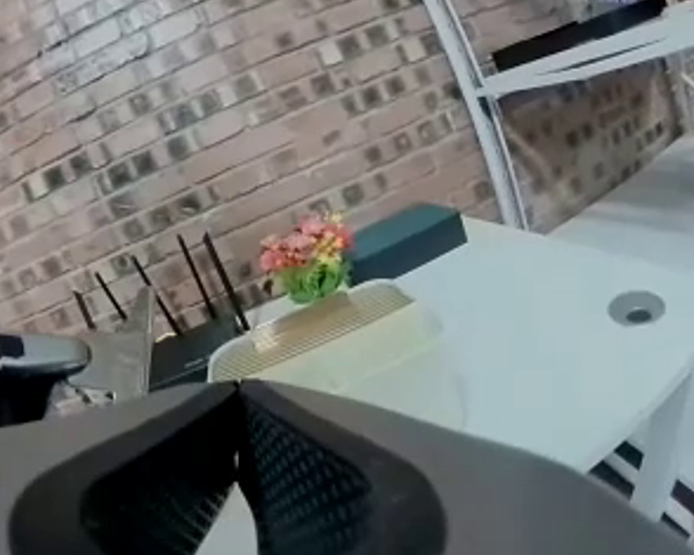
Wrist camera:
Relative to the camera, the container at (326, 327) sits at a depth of 35 centimetres.
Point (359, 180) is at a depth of 76 centimetres.
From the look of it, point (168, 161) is 63 centimetres from the camera.
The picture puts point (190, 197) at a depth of 67 centimetres.
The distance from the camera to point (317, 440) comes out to 8 centimetres.
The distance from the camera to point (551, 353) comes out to 39 centimetres.
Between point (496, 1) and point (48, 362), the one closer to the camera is point (48, 362).
